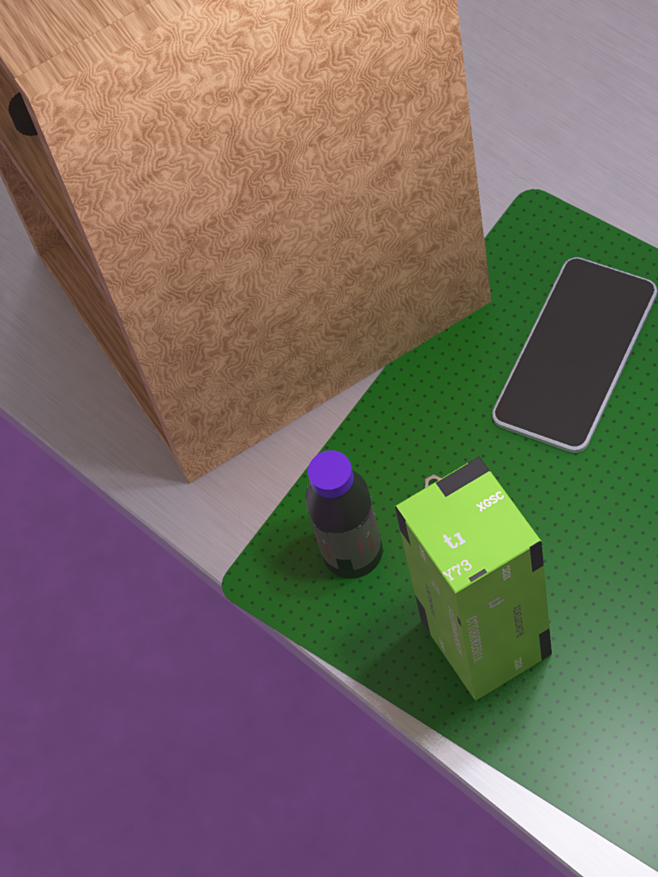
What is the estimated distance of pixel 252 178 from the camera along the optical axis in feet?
4.38

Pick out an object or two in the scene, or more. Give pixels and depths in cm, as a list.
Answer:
- phone (575, 354): 158.8 cm
- box (476, 576): 131.2 cm

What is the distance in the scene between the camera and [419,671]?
4.900 ft

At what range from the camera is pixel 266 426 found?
1.59 m

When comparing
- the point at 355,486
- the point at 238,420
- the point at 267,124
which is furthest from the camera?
the point at 238,420

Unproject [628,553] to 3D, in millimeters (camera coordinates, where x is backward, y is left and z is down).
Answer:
(-1515, -218, 84)

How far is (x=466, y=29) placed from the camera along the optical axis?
69.25 inches

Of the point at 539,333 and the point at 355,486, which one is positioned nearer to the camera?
the point at 355,486

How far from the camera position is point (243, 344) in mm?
1481

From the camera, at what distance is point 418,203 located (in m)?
1.47

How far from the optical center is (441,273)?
61.26 inches

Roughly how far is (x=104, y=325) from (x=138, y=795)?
2.488 feet

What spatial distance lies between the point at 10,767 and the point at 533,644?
3.210ft

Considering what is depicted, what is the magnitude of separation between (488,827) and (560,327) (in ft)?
2.47

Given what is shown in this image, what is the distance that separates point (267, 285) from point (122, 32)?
299 millimetres

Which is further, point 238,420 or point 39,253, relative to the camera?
point 39,253

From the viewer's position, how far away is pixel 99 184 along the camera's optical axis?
1257 millimetres

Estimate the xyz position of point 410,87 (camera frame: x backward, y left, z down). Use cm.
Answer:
(-135.6, -5.3, -22.8)
